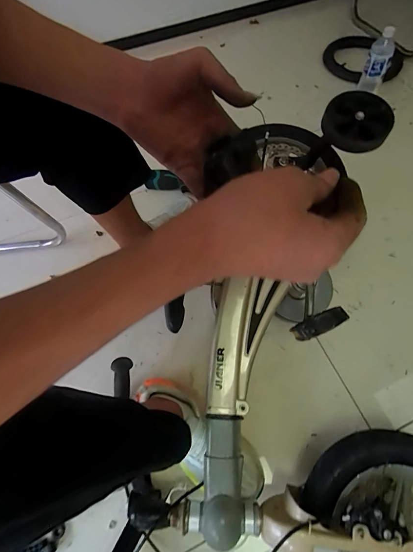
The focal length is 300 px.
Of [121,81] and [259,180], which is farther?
[121,81]

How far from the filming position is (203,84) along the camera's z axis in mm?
236

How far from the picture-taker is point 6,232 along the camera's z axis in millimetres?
896

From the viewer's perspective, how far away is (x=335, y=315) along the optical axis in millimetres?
413

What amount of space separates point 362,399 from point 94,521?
550 mm

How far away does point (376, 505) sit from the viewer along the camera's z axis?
45.7cm

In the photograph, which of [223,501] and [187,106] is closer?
[187,106]

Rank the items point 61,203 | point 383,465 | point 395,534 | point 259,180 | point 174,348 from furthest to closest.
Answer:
point 61,203 > point 174,348 > point 383,465 > point 395,534 > point 259,180

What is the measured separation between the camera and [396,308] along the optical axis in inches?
27.49

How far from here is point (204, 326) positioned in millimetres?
715

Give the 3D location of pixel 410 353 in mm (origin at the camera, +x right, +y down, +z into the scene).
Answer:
(447, 167, 654)

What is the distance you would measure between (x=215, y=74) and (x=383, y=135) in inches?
13.14

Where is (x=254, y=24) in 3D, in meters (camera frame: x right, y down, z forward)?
(0.200, -1.050, 1.167)

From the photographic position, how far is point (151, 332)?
71.9cm

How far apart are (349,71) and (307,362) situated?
3.465ft

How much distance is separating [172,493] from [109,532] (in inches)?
5.48

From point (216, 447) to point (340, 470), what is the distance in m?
0.199

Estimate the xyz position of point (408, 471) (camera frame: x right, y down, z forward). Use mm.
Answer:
(325, 310, 496)

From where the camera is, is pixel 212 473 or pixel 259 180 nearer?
pixel 259 180

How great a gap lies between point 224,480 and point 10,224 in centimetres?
85.5

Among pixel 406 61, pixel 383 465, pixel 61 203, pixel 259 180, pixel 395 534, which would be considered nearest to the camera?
pixel 259 180

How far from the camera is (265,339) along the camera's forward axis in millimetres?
694

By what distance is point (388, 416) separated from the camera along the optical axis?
607mm
